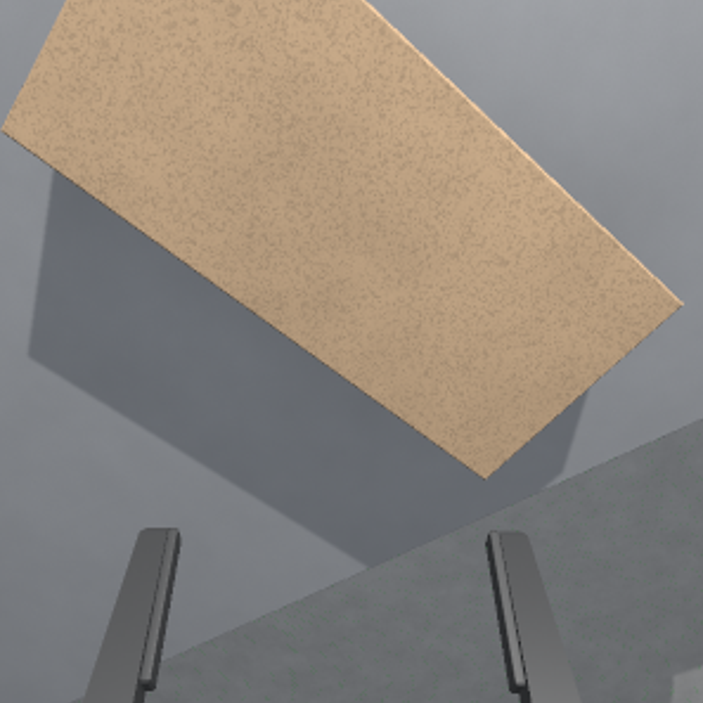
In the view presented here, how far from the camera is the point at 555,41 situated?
0.246 m

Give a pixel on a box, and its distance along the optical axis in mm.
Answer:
(323, 166), 213 mm

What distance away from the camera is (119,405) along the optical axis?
12.02 inches

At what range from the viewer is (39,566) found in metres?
0.346

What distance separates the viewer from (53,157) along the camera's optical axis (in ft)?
0.690

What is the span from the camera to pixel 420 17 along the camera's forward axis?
0.243 metres

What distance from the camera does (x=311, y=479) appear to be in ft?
1.062

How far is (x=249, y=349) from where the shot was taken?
0.294 metres

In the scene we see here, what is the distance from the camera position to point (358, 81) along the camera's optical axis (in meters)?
0.203

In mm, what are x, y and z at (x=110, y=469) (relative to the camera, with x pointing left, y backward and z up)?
(120, -320, -59)
